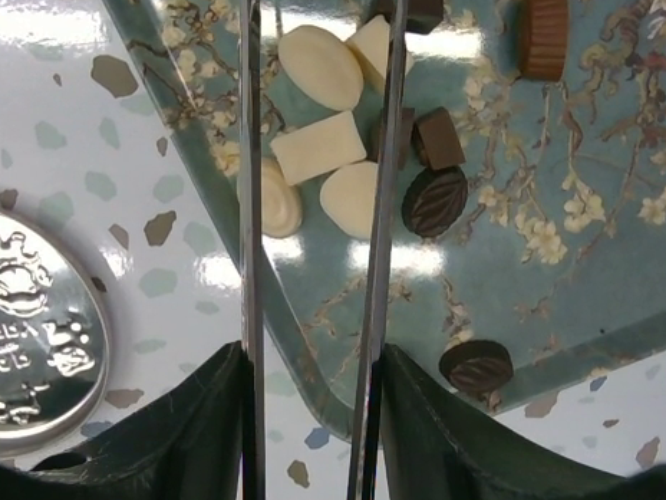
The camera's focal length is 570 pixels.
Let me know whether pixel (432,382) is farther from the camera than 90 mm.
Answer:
yes
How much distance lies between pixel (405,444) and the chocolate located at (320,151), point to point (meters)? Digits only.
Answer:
0.162
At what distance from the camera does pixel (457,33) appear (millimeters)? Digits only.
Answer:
248
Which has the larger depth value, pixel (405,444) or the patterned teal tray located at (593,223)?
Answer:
patterned teal tray located at (593,223)
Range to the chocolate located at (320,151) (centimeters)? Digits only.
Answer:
24.3
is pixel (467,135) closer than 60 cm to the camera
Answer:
yes
